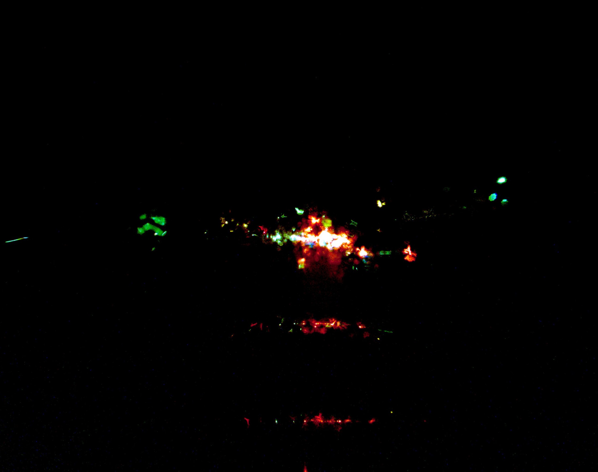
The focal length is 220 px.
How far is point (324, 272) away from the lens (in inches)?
352

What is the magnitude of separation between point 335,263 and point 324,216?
204 feet

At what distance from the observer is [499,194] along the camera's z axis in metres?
13.4

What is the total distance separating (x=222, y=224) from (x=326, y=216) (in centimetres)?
3239

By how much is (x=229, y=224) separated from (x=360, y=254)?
69.6m

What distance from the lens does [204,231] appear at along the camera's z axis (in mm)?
51828

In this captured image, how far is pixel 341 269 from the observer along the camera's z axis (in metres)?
9.91

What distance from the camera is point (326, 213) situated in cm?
7313

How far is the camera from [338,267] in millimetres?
10522

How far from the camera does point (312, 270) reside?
9.41 meters

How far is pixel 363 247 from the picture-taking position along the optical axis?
270 inches

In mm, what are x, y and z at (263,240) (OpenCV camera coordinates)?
(-7622, 1117, 42969)

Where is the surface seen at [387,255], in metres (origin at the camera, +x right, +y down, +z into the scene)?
(2.53, 0.64, 6.77)

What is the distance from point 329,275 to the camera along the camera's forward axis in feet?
27.9

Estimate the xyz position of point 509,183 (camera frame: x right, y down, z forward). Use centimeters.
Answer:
(1189, -290, 1290)
